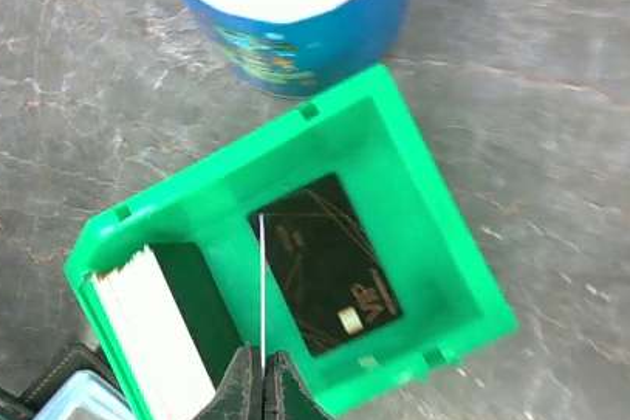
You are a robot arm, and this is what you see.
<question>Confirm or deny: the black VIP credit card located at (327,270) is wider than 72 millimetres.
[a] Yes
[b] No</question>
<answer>b</answer>
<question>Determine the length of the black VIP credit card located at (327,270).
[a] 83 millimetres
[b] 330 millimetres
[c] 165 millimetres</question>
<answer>a</answer>
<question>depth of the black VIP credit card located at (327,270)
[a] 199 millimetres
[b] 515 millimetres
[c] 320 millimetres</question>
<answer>c</answer>
